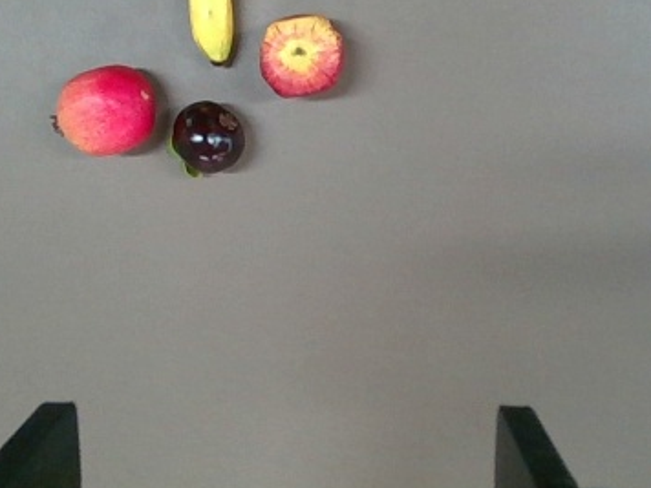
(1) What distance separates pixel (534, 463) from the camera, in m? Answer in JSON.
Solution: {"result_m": 0.129}
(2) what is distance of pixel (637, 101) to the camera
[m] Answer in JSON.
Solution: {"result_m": 0.593}
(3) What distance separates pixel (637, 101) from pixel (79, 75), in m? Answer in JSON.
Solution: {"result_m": 0.468}
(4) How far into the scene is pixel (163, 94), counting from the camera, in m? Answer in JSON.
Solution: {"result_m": 0.617}
